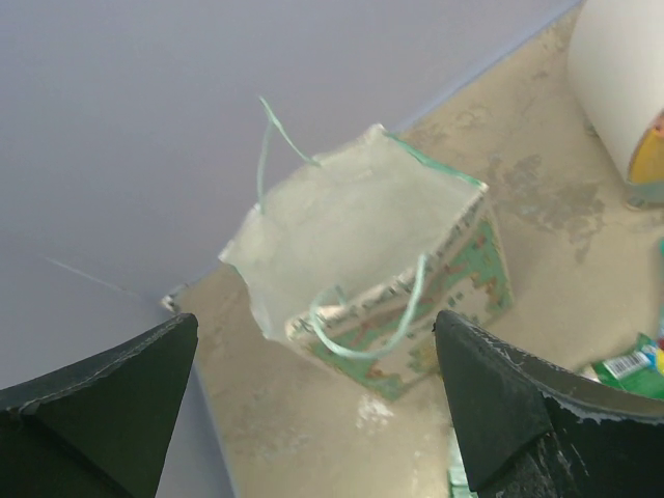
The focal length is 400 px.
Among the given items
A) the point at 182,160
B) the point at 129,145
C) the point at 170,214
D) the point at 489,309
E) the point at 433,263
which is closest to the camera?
the point at 433,263

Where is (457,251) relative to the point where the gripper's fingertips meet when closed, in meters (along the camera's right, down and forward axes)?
(0.100, -0.026, 0.162)

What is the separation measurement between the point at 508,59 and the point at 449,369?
0.682m

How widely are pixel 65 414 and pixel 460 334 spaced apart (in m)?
0.100

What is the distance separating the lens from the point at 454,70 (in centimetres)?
66.0

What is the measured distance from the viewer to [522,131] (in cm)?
59.6

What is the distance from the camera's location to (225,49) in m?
0.481

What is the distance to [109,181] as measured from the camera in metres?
0.529

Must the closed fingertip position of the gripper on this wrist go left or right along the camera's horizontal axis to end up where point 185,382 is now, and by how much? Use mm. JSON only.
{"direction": "left", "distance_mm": 43}

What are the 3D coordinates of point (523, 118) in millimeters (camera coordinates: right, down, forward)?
(281, -202, 604)

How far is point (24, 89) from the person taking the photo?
1.373 feet

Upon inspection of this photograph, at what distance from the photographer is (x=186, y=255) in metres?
0.684

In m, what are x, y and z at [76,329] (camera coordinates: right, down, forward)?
(-0.342, 0.101, 0.524)

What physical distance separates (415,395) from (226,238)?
1.325ft

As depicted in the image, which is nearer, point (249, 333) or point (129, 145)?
point (129, 145)

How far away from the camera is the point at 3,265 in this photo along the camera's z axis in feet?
1.600

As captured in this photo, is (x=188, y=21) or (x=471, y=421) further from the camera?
(x=188, y=21)

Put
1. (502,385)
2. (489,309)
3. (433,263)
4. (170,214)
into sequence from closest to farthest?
(502,385), (433,263), (489,309), (170,214)

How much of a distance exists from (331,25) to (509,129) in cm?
30.2

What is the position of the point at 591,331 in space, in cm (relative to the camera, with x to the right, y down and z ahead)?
(29.3, 9.1, 46.0)

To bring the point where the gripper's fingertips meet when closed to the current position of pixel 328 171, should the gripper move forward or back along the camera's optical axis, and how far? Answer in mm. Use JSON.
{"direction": "forward", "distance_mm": 250}

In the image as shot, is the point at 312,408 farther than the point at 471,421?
Yes

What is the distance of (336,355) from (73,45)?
41.2 cm

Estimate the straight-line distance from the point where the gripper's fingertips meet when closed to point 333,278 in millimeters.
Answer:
383

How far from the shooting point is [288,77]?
0.543m

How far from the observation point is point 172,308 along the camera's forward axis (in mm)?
727

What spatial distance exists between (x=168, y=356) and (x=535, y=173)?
56.8 cm
